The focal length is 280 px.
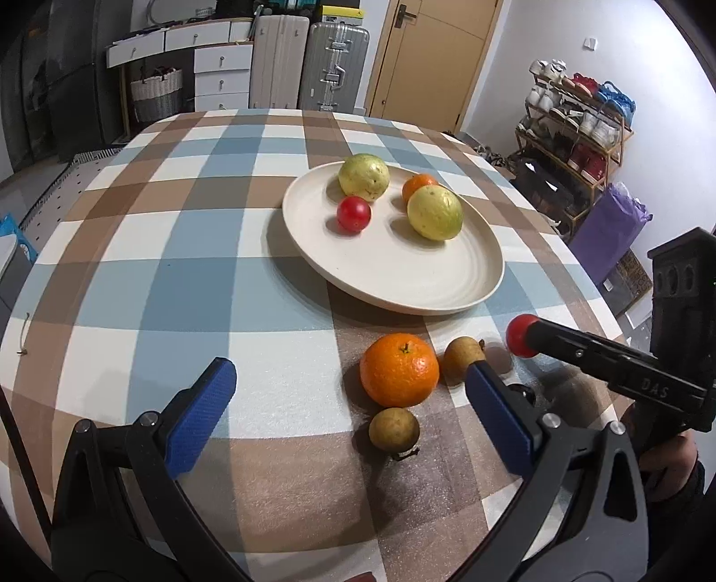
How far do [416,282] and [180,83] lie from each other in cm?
190.2

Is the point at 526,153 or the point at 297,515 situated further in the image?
the point at 526,153

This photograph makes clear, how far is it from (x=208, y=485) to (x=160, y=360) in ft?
0.258

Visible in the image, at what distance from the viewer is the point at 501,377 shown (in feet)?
0.558

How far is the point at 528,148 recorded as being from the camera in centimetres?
140.5

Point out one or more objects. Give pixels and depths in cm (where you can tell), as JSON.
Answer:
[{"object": "orange", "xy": [399, 370], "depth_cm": 12.8}, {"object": "shoe rack", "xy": [577, 126]}, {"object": "round table", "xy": [179, 278], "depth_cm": 17.3}]

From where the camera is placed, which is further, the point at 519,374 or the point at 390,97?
the point at 390,97

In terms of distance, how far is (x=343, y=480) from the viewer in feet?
0.371

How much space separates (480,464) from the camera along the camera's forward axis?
126 mm

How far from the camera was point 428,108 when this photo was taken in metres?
2.049

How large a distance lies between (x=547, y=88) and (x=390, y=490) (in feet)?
6.398

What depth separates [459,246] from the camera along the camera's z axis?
25.4cm

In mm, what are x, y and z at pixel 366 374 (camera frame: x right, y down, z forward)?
(8, 48, 135)

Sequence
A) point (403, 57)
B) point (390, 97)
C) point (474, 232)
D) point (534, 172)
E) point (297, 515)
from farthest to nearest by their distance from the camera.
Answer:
1. point (390, 97)
2. point (403, 57)
3. point (534, 172)
4. point (474, 232)
5. point (297, 515)

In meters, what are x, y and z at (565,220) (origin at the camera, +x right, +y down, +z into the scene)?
(1.171, -0.326, 1.137)

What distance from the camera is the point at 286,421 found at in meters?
0.130

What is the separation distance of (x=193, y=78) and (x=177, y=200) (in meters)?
1.757

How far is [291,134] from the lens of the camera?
383 mm
